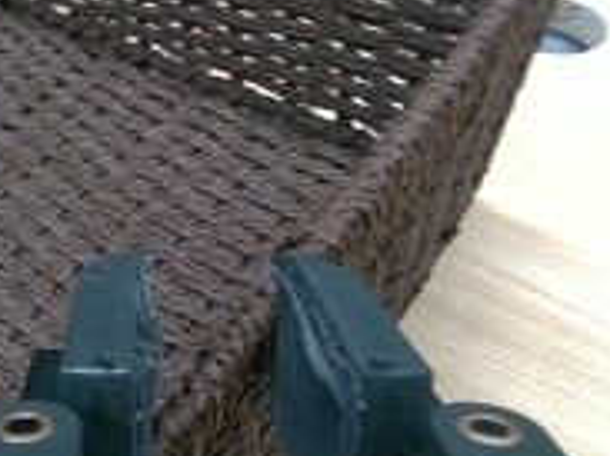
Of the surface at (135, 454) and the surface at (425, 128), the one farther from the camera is the surface at (425, 128).
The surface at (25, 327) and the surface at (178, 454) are 6.5 inches apart.
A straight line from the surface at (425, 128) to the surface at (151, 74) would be 8.3 inches long.
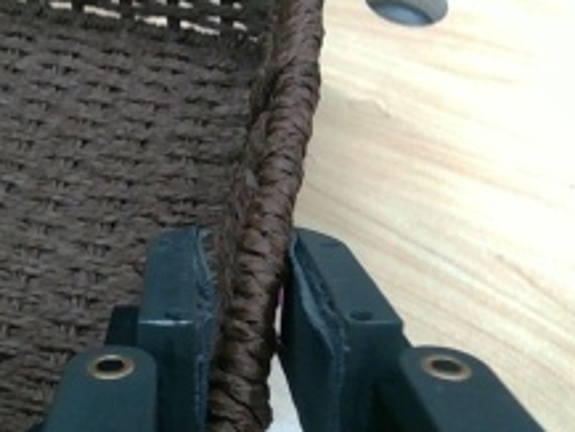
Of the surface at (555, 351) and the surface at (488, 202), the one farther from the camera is the surface at (488, 202).
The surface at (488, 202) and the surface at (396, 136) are 2.1 inches apart.
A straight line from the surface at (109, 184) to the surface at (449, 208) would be 6.0 inches long.
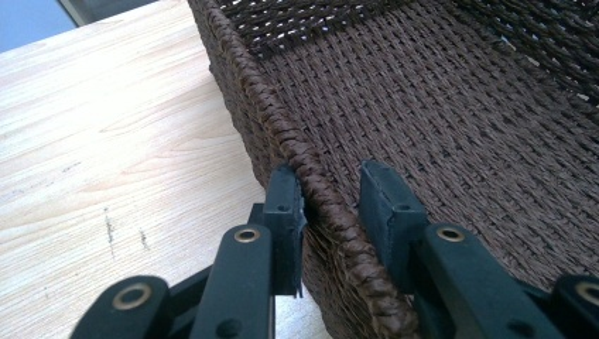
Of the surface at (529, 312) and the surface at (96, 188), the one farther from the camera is the surface at (96, 188).
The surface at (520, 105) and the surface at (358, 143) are 5.2 inches apart.
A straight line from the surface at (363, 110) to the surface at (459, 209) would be 4.0 inches long.
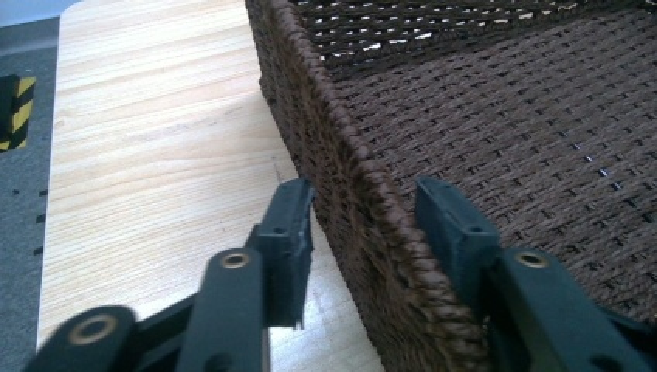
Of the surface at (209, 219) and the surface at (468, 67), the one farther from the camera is the surface at (468, 67).
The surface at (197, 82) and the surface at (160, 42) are 2.8 inches apart.
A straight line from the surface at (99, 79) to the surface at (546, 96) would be 14.3 inches long.
